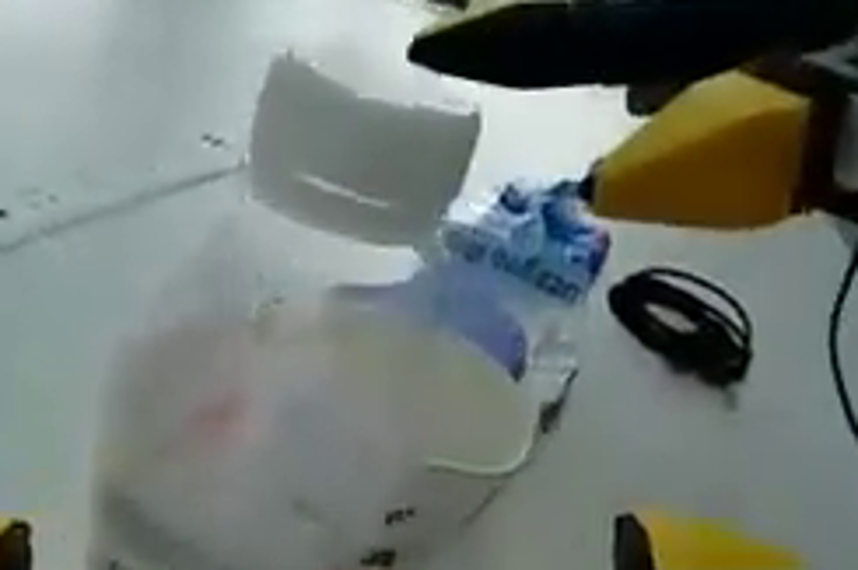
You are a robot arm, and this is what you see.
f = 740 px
What depth would a depth sensor at the camera report for the bottle @ (x=257, y=428)? (Unit: inches) Roughly is fine. 4
